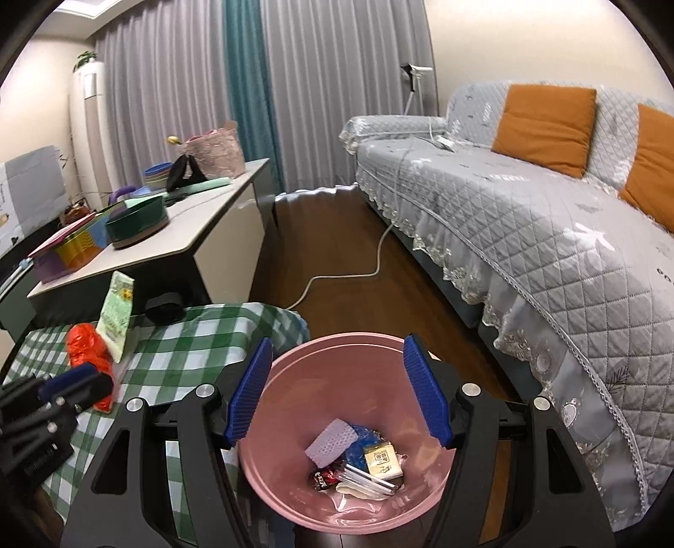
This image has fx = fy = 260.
[request] Which of the tissue pack at (383, 460) and the spot at (430, 214) is at the front, depth-wise? Reply in plain English.
[reply] Weighing the tissue pack at (383, 460) against the spot at (430, 214) for camera distance, the nearer is the tissue pack at (383, 460).
[request] Estimate the camera's range to the spot at (379, 389). In cm, please. Reply in plain English.
[reply] The depth at the spot at (379, 389) is 36.0 centimeters.
[request] The spot at (193, 295) is how far from the camera? In cm, please. Reply in plain English.
[reply] The photo places the spot at (193, 295) at a depth of 35.5 centimeters.
[request] I'm trying to tell which is farther from the camera, the spot at (549, 296) or the spot at (440, 83). Reply in plain English.
[reply] Of the spot at (549, 296) and the spot at (440, 83), the one with the larger depth is the spot at (440, 83).
[request] Looking at this photo, what's the depth of the spot at (154, 224)? In cm, please. Reply in plain English.
[reply] Along the camera's viewing axis, the spot at (154, 224) is 39.3 centimeters out.
[request] Can you tell how far the spot at (262, 321) is from the camera? In cm, please. Reply in plain English.
[reply] In camera coordinates, the spot at (262, 321) has a depth of 36.3 centimeters.
[request] Taking depth into account, what's the distance between the tissue pack at (383, 460) and the spot at (549, 296)? In cm, please. Reply in plain English.
[reply] Between the tissue pack at (383, 460) and the spot at (549, 296), the distance is 37.8 centimeters.
